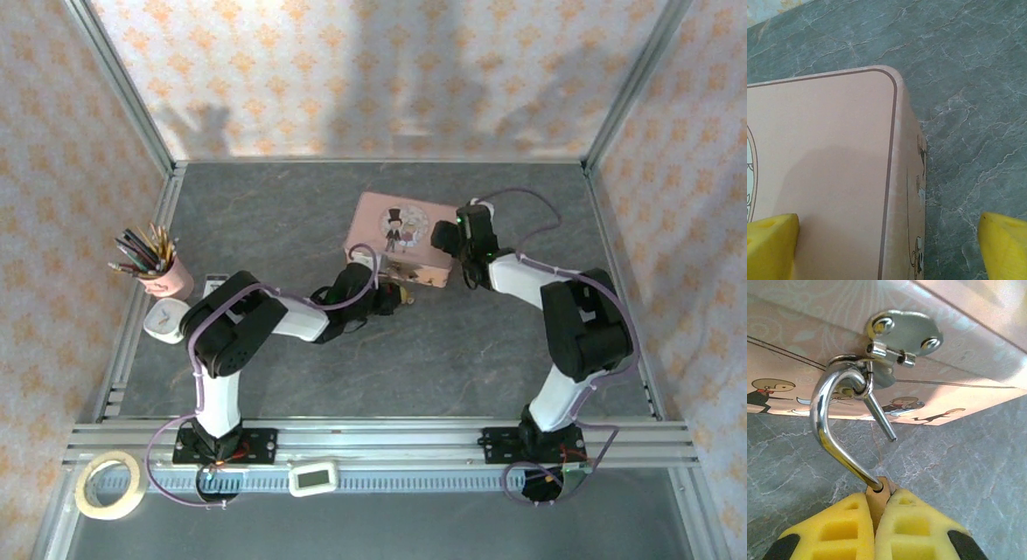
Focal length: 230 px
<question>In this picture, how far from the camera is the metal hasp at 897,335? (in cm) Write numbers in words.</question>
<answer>Six centimetres.</answer>
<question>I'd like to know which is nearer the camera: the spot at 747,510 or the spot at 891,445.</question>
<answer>The spot at 747,510.</answer>
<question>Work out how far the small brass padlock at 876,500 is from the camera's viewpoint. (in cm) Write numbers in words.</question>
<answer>Eight centimetres.</answer>
